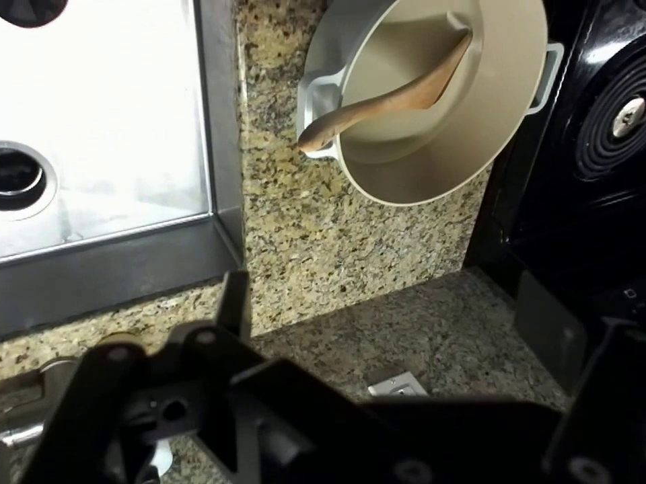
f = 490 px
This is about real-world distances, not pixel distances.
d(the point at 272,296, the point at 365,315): 16.6 centimetres
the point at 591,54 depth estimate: 63.4 centimetres
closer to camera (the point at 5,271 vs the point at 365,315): the point at 5,271
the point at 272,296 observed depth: 70.4 centimetres
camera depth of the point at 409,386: 68.7 centimetres
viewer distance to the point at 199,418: 11.5 centimetres
